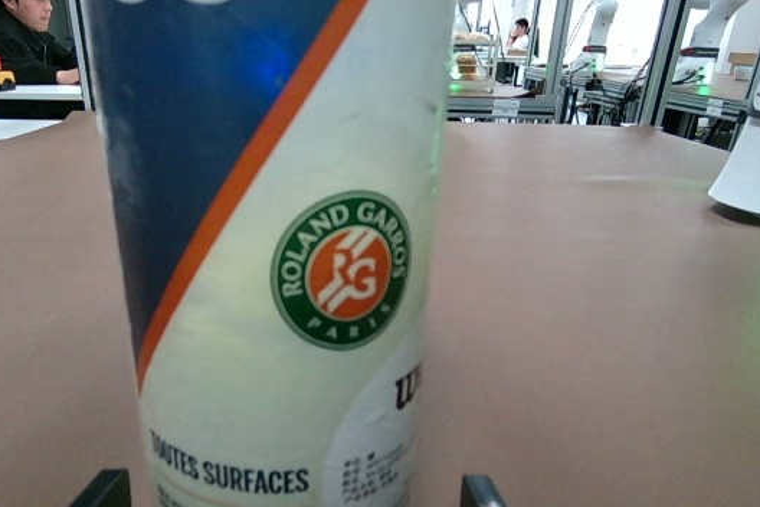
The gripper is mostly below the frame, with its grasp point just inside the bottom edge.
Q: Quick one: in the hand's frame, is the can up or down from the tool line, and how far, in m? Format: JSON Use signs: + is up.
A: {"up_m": 0.103}
